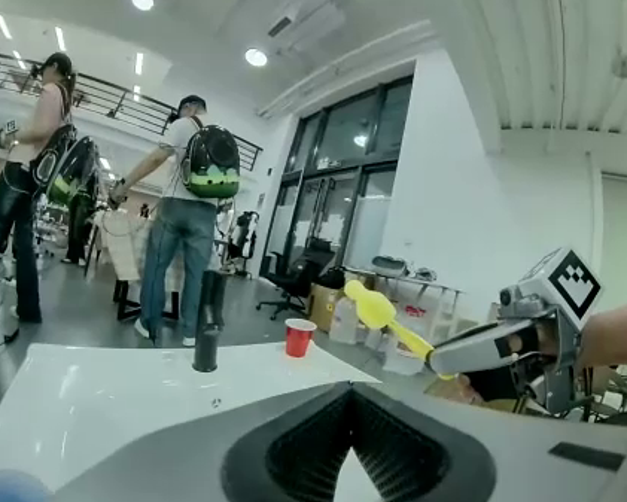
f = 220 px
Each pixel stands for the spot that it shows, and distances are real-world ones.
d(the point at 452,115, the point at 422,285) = 2.3 m.
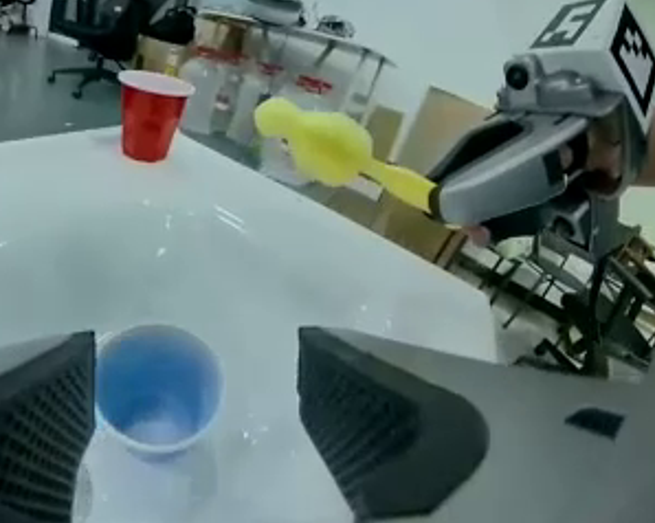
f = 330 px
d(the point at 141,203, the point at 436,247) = 2.1 m.
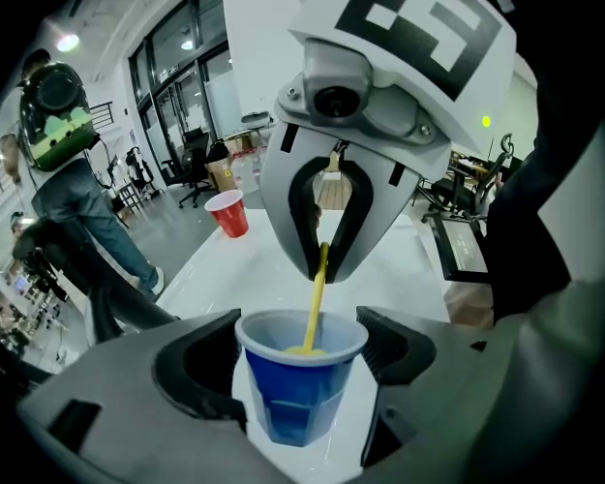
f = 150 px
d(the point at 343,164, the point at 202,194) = 2.6 m.
